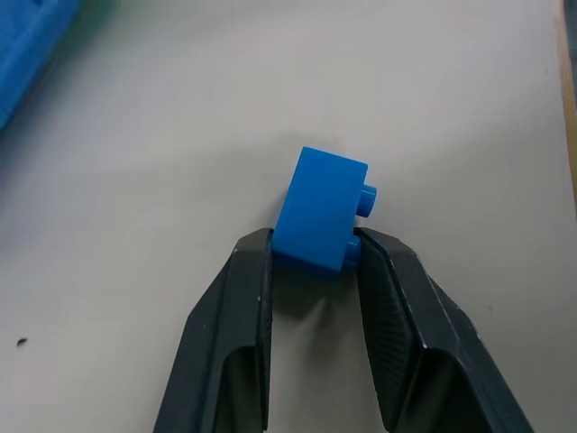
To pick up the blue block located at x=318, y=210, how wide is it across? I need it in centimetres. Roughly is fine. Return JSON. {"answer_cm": 2}
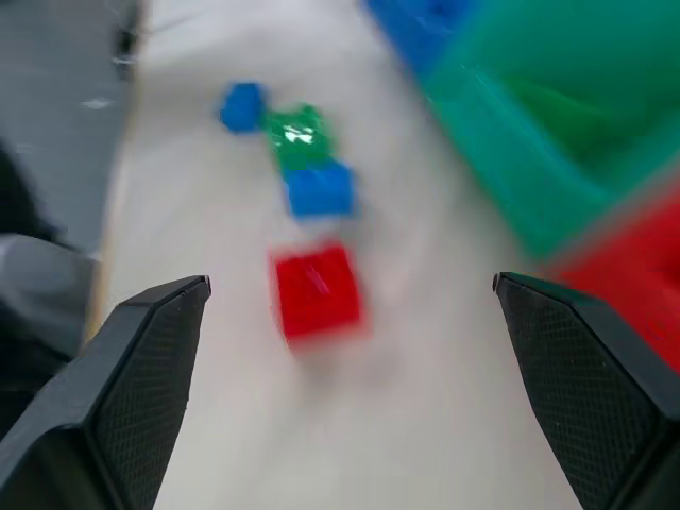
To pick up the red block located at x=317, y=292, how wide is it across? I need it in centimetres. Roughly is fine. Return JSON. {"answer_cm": 3}
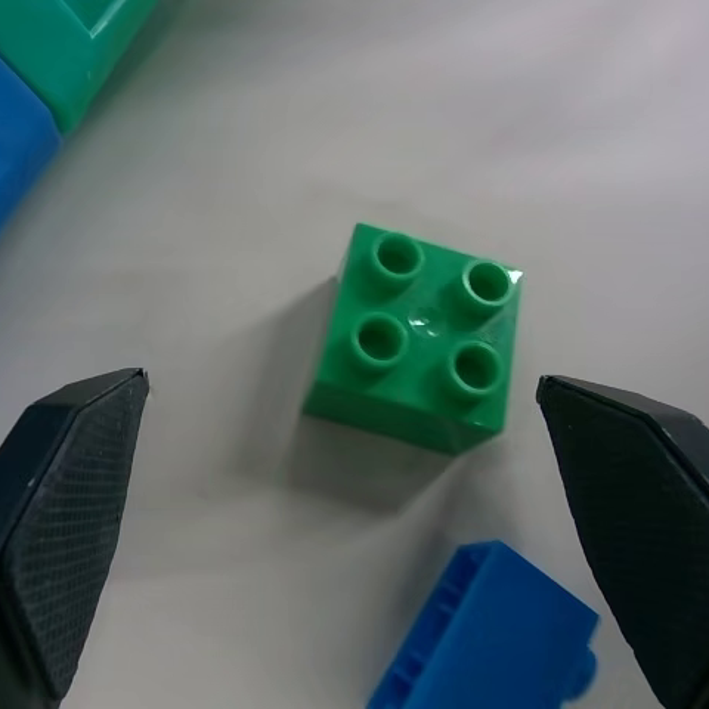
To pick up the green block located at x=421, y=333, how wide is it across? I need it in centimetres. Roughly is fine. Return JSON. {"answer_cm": 3}
